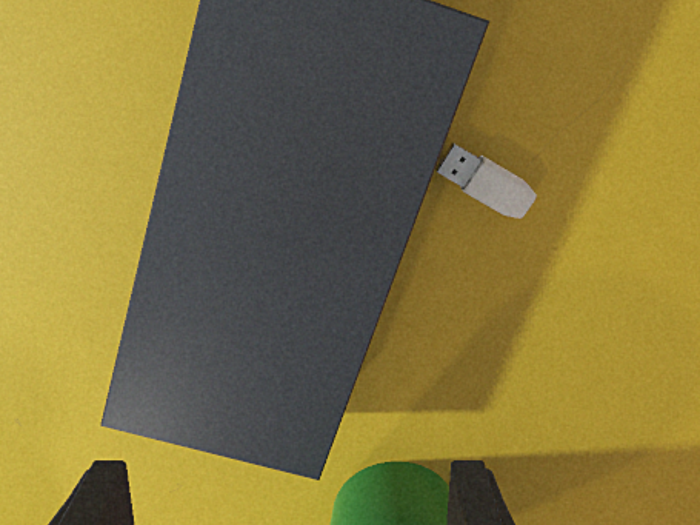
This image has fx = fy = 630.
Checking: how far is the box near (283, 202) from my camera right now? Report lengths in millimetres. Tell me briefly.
It's roughly 196 millimetres from the lens.
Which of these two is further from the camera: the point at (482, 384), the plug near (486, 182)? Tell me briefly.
The point at (482, 384) is further away.
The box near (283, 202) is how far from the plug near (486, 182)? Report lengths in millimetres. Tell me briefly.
Somewhere around 78 millimetres.
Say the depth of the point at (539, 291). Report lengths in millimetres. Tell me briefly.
255 millimetres, roughly.
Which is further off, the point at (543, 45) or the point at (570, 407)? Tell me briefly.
The point at (570, 407), by depth.
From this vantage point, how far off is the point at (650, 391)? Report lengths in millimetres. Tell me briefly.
Around 273 millimetres.
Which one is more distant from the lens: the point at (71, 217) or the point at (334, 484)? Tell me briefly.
The point at (334, 484) is deeper.
